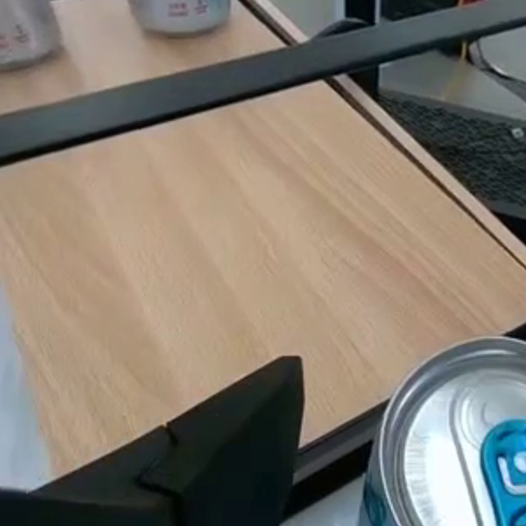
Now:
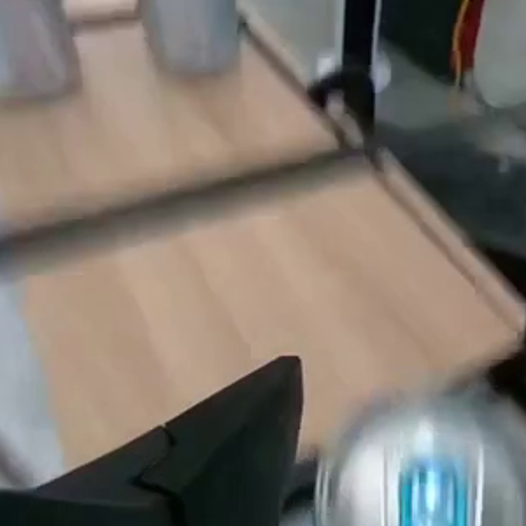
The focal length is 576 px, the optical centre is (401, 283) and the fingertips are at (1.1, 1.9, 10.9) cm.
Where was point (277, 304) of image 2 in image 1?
[285, 283]
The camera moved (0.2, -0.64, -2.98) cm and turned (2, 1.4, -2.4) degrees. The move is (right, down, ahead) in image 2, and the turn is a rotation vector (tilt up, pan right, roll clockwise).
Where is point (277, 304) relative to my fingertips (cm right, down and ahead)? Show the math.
Same point in image 1: (285, 283)
Lens distortion: small
Corrected for the turn = (285, 283) rotated by (-2, -1.4, 2.4) degrees = (270, 298)
Parallax in x = 270 - 277 = -7 px, too small to triangulate
Estimated depth ≈ 27.3 cm
Right of the camera = (x - centre x) · depth / focal length = (277 - 401) · 27.3 / 576 = -5.9 cm
Down from the camera = (y - centre y) · depth / focal length = (304 - 283) · 27.3 / 576 = 1.0 cm
Offset = (right, down, depth) - fingertips = (-5.9, 1.0, 27.3) - (1.1, 1.9, 10.9) = (-7.0, -0.9, 16.4) cm
Between the fingers? no
